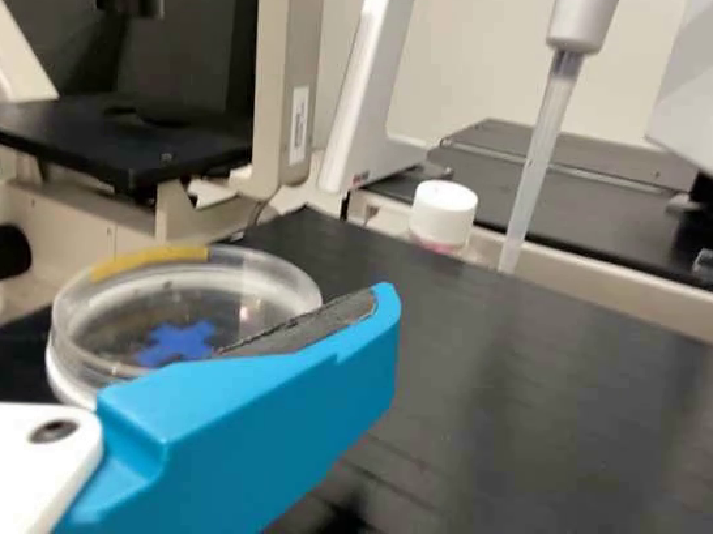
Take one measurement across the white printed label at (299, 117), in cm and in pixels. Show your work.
Physical size: about 5.6 cm
Opposite edges: (297, 164), (301, 87)
Apparent size = sqrt((301 - 297)^2 + (164 - 87)^2) = 77 px
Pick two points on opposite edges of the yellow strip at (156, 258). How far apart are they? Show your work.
Physical size: about 4.8 cm
Opposite edges: (92, 272), (207, 248)
Apparent size = sqrt((207 - 92)^2 + (272 - 248)^2) = 117 px
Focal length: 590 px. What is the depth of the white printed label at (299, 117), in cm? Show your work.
Depth = focal length * physical size / apparent size = 590 * 5.6 / 77 = 42.9 cm
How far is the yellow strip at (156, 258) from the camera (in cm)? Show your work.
Depth = focal length * physical size / apparent size = 590 * 4.8 / 117 = 24.2 cm
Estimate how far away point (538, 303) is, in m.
0.334
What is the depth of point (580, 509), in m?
0.194
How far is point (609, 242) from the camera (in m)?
0.451
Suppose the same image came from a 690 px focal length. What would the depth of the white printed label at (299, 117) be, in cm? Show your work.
Depth = focal length * physical size / apparent size = 690 * 5.6 / 77 = 50.2 cm
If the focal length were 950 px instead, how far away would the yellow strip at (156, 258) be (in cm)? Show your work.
Depth = focal length * physical size / apparent size = 950 * 4.8 / 117 = 39.0 cm
